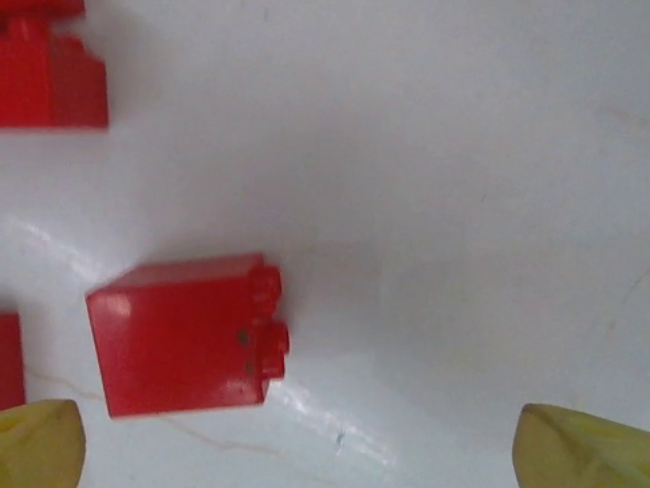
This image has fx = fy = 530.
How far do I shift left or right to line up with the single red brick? Left by 1 in
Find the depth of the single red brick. 5 in
